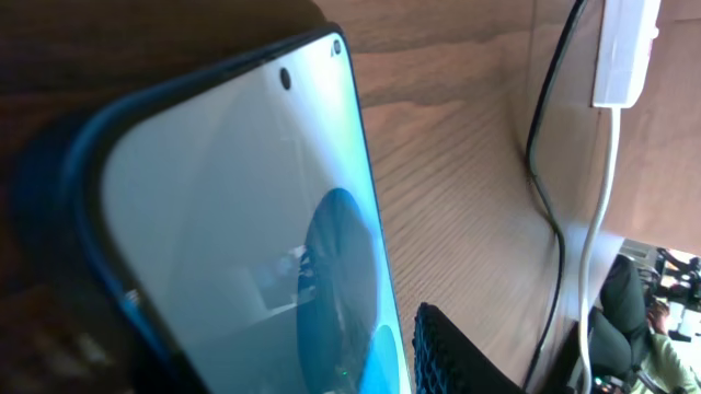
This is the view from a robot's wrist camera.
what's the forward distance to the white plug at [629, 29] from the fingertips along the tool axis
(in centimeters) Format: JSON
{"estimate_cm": 21.1}
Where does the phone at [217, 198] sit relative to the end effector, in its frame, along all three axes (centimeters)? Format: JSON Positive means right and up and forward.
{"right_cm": -2.2, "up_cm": 4.6, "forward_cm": -1.7}
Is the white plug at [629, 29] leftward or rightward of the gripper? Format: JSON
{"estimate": "right"}
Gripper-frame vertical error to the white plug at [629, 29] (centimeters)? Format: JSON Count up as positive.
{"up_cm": 7.0}
